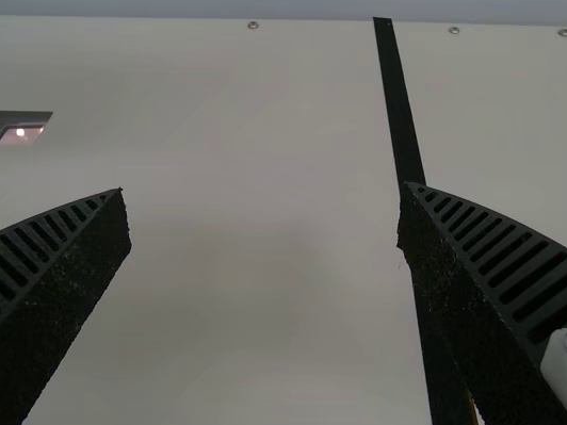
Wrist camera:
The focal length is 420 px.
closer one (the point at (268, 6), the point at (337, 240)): The point at (337, 240)
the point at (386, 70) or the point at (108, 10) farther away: The point at (108, 10)
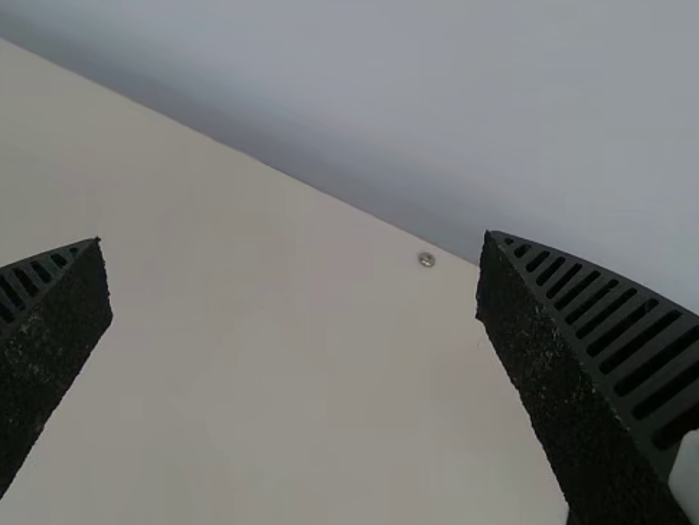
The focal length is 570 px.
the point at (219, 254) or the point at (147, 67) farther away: The point at (147, 67)
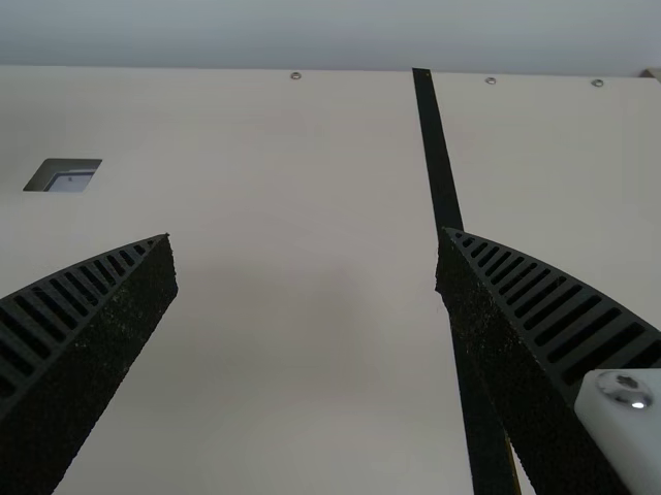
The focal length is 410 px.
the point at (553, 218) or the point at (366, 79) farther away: The point at (366, 79)
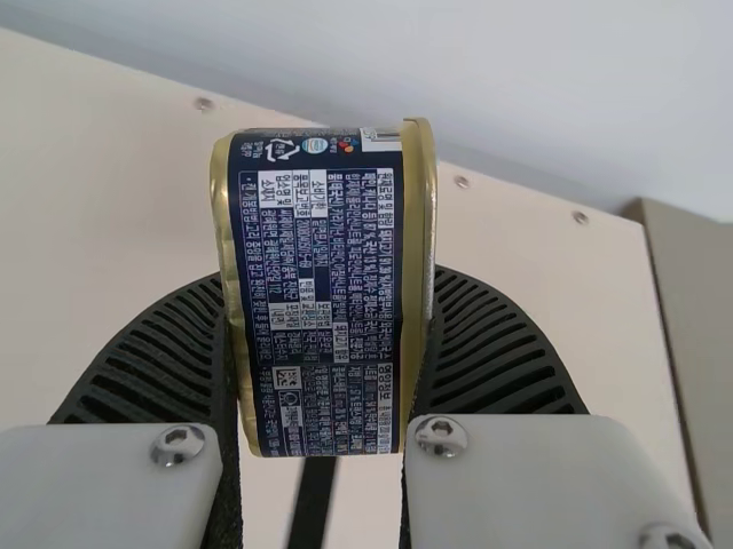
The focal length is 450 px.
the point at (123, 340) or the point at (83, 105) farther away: The point at (83, 105)
